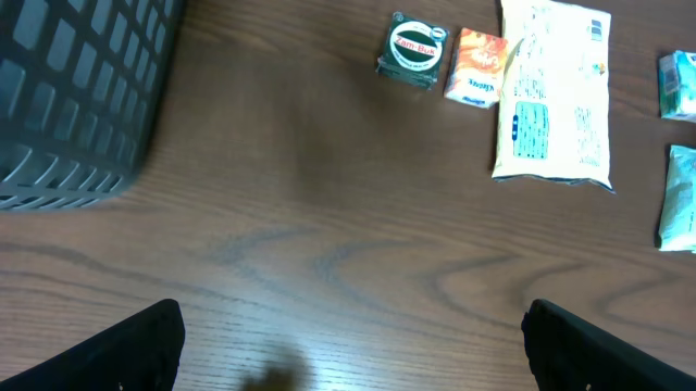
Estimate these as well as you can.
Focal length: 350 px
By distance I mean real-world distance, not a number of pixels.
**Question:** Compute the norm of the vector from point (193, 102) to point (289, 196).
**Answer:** The actual distance between point (193, 102) and point (289, 196) is close to 5.3 inches.

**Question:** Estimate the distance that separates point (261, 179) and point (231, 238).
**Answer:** Between point (261, 179) and point (231, 238), the distance is 2.5 inches.

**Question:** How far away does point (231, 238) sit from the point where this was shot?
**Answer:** As far as I can tell, point (231, 238) is 13.4 inches from the camera.

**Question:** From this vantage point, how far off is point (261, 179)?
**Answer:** Point (261, 179) is at a depth of 13.8 inches.

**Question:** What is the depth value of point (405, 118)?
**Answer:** Along the camera's viewing axis, point (405, 118) is 14.8 inches out.

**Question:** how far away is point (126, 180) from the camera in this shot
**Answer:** As far as I can tell, point (126, 180) is 12.1 inches from the camera.

